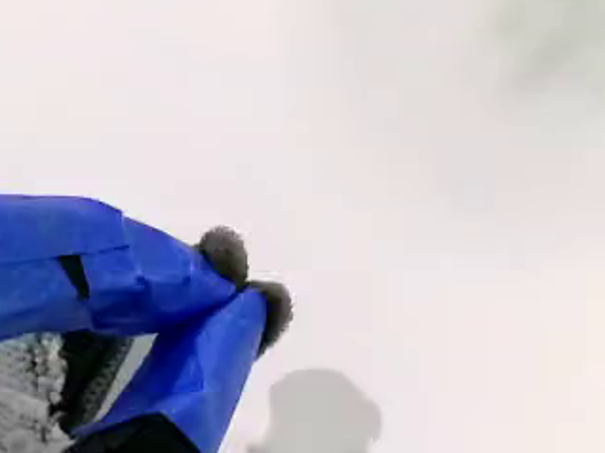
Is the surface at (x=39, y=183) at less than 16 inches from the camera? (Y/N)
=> Y
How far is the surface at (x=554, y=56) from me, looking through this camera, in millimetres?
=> 164 millimetres
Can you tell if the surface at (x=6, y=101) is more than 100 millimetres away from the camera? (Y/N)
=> Y
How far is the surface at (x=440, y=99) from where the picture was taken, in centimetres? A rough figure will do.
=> 17 centimetres
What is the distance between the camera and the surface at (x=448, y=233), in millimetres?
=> 161 millimetres
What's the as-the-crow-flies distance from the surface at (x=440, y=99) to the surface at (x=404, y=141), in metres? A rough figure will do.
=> 0.01 metres
